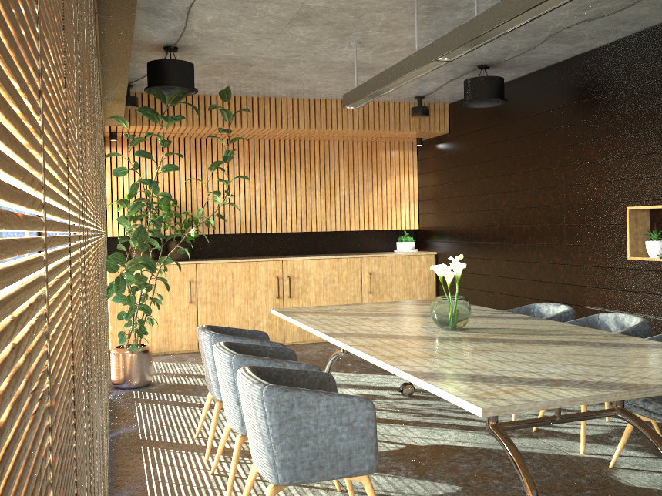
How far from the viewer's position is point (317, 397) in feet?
11.2

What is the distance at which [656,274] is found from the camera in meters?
6.38

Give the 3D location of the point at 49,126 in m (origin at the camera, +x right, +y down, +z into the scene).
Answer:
(-0.28, -0.12, 0.69)

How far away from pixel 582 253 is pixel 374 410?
15.4 ft

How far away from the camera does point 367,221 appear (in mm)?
10968

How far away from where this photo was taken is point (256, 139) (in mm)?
10292

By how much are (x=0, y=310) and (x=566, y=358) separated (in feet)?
12.6

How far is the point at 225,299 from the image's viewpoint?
9.69 m

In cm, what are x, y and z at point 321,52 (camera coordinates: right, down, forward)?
(-10, -201, 699)

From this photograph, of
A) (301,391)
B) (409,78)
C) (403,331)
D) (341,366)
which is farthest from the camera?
(341,366)

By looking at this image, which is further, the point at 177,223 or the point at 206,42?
the point at 177,223

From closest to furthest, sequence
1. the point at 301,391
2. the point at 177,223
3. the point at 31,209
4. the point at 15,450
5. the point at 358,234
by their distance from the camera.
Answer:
the point at 15,450 → the point at 31,209 → the point at 301,391 → the point at 177,223 → the point at 358,234

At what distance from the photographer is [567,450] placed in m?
5.09

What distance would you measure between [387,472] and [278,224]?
6.21 metres

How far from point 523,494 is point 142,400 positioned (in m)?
4.07

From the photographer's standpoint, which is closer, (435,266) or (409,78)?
(435,266)

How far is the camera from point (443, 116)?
10085 mm

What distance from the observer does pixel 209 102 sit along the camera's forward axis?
29.6 ft

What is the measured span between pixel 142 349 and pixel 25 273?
731cm

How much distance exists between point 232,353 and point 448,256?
651 centimetres

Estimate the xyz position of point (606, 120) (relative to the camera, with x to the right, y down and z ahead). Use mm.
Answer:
(2808, -1299, 6922)

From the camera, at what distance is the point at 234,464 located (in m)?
4.27

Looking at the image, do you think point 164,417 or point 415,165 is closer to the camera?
point 164,417
